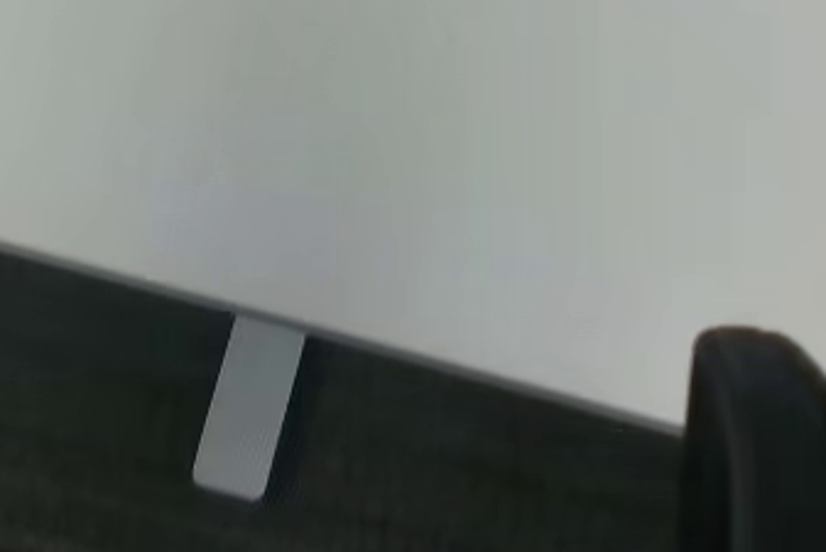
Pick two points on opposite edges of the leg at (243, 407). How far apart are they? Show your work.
Real size: about 6.5 cm
Edge pixels: (213, 399), (282, 417)
Apparent size = sqrt((282 - 213)^2 + (417 - 399)^2) = 71 px
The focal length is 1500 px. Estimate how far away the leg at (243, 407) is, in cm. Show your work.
Depth = focal length * real size / apparent size = 1500 * 6.5 / 71 = 137.3 cm
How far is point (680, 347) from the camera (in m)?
0.470
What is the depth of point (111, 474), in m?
1.356
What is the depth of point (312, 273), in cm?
48.1
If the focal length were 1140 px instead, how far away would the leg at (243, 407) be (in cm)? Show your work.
Depth = focal length * real size / apparent size = 1140 * 6.5 / 71 = 104.4 cm
